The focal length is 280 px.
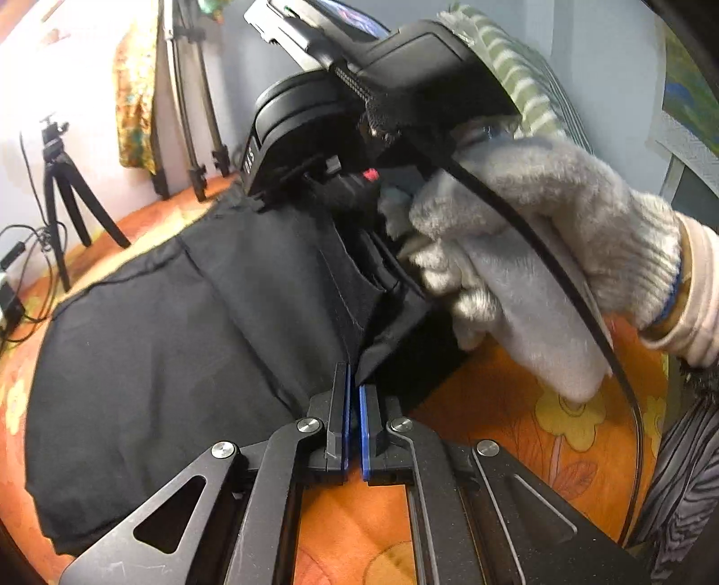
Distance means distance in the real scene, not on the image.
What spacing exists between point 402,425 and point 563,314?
0.068 metres

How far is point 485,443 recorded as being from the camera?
68 mm

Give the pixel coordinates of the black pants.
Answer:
(180, 342)

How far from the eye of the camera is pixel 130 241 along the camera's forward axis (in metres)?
0.260

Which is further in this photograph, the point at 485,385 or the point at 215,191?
the point at 215,191

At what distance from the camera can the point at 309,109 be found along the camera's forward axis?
79 mm

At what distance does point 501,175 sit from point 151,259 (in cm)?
24.6

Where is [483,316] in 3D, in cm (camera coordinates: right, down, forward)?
(5.0, 0.6, 9.8)

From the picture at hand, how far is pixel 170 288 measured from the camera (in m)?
0.170

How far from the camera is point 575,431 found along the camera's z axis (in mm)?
123

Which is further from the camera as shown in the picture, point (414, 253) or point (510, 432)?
point (510, 432)

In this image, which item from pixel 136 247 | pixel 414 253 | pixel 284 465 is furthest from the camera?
pixel 136 247

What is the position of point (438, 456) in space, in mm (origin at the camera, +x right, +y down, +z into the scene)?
(23, 43, 64)

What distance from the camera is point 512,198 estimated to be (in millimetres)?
72

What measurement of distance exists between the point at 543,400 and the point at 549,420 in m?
0.015

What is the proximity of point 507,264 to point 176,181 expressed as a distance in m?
0.452

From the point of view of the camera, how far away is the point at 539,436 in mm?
126

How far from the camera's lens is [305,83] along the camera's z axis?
0.074 metres
